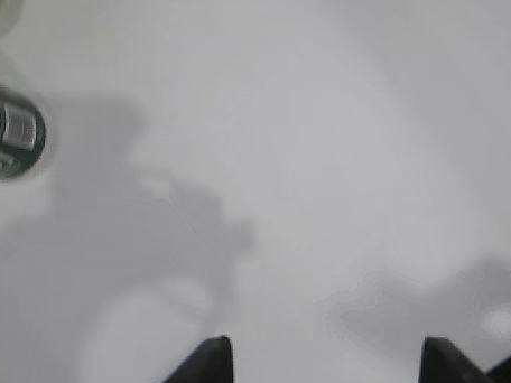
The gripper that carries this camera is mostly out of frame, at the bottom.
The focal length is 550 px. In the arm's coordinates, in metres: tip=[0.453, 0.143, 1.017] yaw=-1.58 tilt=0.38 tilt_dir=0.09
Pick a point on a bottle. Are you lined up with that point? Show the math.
Bottle: pixel (0, 128)
Going straight down, the gripper lands at: (332, 281)
Error right in the image ≈ -0.179 m
Error up in the image ≈ 0.087 m
Image right, in the arm's axes = (cos(yaw), sin(yaw)) = (cos(-1.58), sin(-1.58)) = (-0.009, -1.000)
Image up, in the arm's axes = (-sin(yaw), cos(yaw)) = (1.000, -0.009)
Move = error right · image right + error up · image up = -0.179 · (-0.009, -1.000) + 0.087 · (1.000, -0.009) = (0.089, 0.178) m
Goal = tip + move = (0.453, 0.143) + (0.089, 0.178) = (0.542, 0.321) m
Length of the move = √(0.089² + 0.178²) = 0.199 m
Lined up (within 0.02 m)? 0.199 ≥ 0.02, so no
